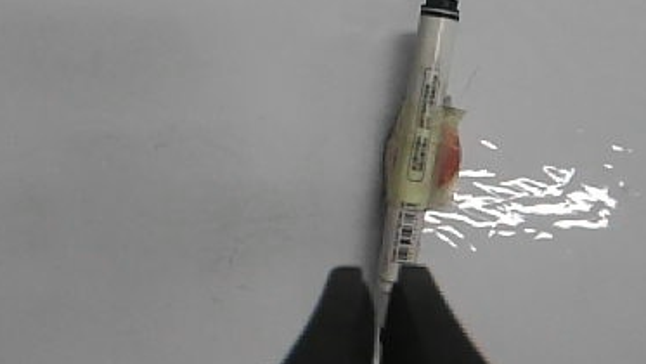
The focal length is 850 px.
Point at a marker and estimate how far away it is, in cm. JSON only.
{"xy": [416, 137], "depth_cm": 32.3}
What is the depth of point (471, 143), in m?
0.350
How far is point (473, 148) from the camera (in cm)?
35.0
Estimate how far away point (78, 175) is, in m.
0.334
